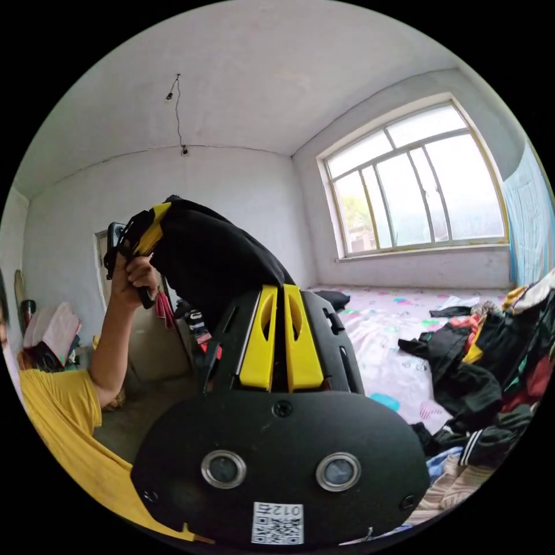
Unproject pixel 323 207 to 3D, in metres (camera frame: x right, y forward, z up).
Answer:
(0.801, 2.587, 1.290)

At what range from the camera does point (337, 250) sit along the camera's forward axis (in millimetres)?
2576

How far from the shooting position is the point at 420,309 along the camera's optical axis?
1.062 m

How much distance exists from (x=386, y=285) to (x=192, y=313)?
2.306 metres

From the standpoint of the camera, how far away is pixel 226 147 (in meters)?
2.075

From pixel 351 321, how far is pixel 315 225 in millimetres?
2111

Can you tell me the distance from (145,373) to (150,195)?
248.4 centimetres

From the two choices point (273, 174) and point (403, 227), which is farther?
point (273, 174)

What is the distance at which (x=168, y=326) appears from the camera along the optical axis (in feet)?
5.879

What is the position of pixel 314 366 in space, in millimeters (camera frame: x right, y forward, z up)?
(16, 63, -36)

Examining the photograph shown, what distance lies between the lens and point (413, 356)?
1.960 ft

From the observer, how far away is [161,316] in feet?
5.680

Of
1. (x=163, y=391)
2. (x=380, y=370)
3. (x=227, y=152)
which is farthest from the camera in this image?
(x=227, y=152)

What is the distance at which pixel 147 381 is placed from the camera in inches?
64.40

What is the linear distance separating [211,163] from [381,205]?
8.644 ft

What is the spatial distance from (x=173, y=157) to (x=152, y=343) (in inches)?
105.43

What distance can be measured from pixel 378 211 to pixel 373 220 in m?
0.156

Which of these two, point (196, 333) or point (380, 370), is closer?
point (380, 370)

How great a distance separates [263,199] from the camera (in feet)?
8.109

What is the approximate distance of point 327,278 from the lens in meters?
2.887

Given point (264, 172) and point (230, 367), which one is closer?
point (230, 367)

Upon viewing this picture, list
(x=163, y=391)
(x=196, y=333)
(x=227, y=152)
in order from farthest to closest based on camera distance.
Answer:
(x=227, y=152) → (x=163, y=391) → (x=196, y=333)

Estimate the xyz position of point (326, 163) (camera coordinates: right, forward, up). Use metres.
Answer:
(0.891, 2.419, 2.149)
